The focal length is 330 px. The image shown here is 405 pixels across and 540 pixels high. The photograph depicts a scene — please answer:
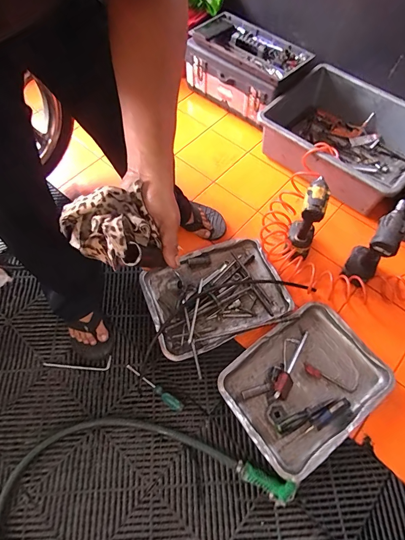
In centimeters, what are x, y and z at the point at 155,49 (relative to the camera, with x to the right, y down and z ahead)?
(-5.2, -24.1, 35.6)

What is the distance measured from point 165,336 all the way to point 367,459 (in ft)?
1.914

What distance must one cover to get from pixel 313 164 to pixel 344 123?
376mm

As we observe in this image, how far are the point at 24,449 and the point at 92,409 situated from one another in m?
0.180

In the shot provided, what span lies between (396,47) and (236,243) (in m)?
0.841

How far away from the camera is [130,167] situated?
410 mm

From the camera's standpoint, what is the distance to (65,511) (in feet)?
2.423

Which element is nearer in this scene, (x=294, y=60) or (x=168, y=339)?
(x=168, y=339)

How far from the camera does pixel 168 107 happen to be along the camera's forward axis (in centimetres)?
38.2

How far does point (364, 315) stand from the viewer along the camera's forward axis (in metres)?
0.959

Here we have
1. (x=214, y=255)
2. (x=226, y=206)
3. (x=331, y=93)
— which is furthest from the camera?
(x=331, y=93)

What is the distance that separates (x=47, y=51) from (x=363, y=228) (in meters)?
1.009

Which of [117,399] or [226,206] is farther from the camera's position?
[226,206]

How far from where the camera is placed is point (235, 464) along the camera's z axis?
76.9 cm

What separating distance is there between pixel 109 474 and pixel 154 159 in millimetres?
743

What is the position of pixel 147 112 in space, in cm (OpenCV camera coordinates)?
(-6.4, -18.5, 38.0)

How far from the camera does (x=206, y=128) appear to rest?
4.493ft

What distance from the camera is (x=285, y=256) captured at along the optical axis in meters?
1.003

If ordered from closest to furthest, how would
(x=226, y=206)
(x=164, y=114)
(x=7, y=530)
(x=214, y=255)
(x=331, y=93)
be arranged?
(x=164, y=114) → (x=7, y=530) → (x=214, y=255) → (x=226, y=206) → (x=331, y=93)

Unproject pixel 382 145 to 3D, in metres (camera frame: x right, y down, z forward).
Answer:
(0.678, -0.470, 1.226)

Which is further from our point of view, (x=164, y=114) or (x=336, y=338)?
(x=336, y=338)

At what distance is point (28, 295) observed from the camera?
3.219 feet

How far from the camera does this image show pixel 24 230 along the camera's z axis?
26.07 inches
